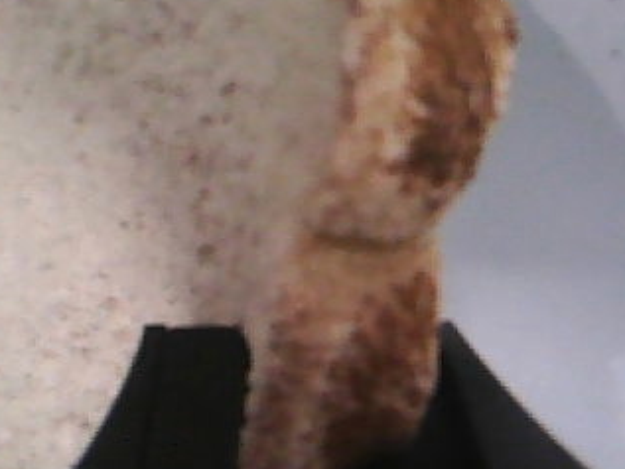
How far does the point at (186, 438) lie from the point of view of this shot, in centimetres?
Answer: ~10.2 centimetres
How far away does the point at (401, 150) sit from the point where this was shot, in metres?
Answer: ~0.093 metres
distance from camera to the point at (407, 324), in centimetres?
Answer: ~10.0 centimetres
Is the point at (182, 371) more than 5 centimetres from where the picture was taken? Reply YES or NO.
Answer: YES
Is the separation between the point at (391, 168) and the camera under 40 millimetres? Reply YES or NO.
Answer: NO
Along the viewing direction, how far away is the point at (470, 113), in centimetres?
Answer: ~9.1 centimetres
